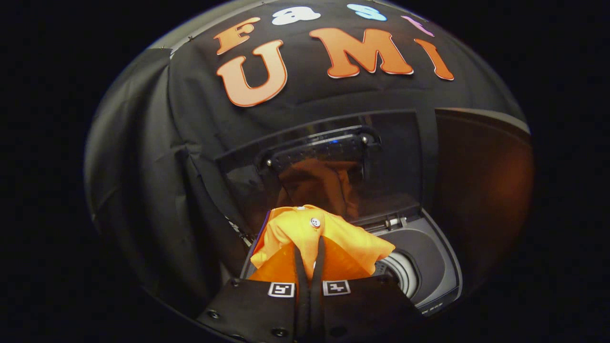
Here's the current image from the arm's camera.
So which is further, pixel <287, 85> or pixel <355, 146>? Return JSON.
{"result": "pixel <287, 85>"}

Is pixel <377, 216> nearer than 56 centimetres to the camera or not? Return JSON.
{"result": true}

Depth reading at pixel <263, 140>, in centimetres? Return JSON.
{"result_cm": 22.2}

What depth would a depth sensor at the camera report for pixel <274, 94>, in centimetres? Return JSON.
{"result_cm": 48.9}

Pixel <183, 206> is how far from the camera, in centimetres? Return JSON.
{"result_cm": 48.8}

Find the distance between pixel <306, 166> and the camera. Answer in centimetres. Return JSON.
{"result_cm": 23.8}

